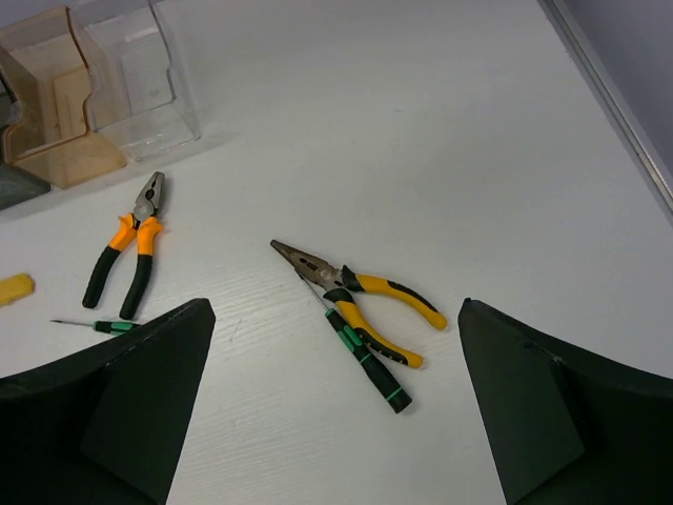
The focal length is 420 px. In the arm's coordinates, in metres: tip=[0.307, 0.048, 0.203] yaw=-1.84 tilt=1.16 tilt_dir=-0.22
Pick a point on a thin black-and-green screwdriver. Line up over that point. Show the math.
Thin black-and-green screwdriver: pixel (376, 372)
Going straight down, the gripper lands at: (364, 347)
Offset right in the image ≈ 0.010 m
Offset up in the image ≈ -0.020 m
Image right, in the arm's axes = (cos(yaw), sin(yaw)) = (cos(-1.84), sin(-1.84)) = (-0.266, -0.964)
Image up, in the arm's axes = (-sin(yaw), cos(yaw)) = (0.964, -0.266)
Move = offset right × image right + offset up × image up = 0.010 × (-0.266, -0.964) + (-0.020) × (0.964, -0.266) = (-0.022, -0.004) m
Goal = tip + move = (0.307, 0.048) + (-0.022, -0.004) = (0.285, 0.044) m
Distance to move = √((-0.022)² + (-0.004)²) = 0.022 m
Already lined up (within 0.02 m)? 0.022 ≥ 0.02, so no
